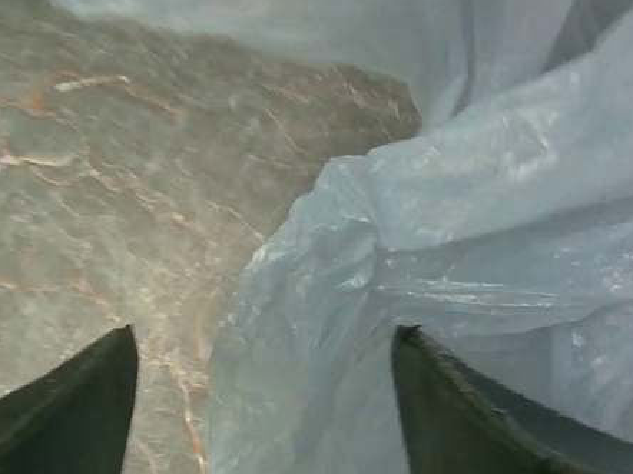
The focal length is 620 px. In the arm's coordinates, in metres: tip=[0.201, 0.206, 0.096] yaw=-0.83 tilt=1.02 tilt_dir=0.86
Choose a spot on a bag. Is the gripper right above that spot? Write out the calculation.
Bag: at (526, 212)
Going straight down, the gripper lands at: (311, 342)
Offset right in the image ≈ 0.068 m
Offset up in the image ≈ 0.036 m
Image right, in the arm's axes = (cos(yaw), sin(yaw)) = (cos(-0.83), sin(-0.83)) = (0.675, -0.738)
Image up, in the arm's axes = (-sin(yaw), cos(yaw)) = (0.738, 0.675)
Move = offset right × image right + offset up × image up = 0.068 × (0.675, -0.738) + 0.036 × (0.738, 0.675) = (0.072, -0.026) m
Goal = tip + move = (0.201, 0.206) + (0.072, -0.026) = (0.273, 0.180) m
Distance to move = √(0.072² + (-0.026)²) = 0.077 m
Lined up (within 0.02 m)? 0.077 ≥ 0.02, so no
